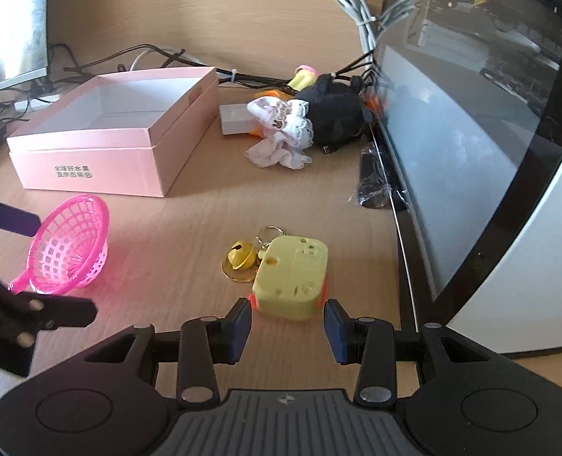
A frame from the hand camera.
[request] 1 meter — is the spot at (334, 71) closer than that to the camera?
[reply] yes
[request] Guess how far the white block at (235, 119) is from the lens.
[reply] 32.6 centimeters, roughly.
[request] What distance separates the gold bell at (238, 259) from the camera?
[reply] About 20.3 centimeters.
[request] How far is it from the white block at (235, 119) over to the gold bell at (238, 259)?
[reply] Best guess: 19.1 centimeters.
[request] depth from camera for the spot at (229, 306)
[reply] About 18.4 centimeters.
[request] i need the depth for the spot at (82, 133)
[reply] About 21.2 centimeters from the camera.
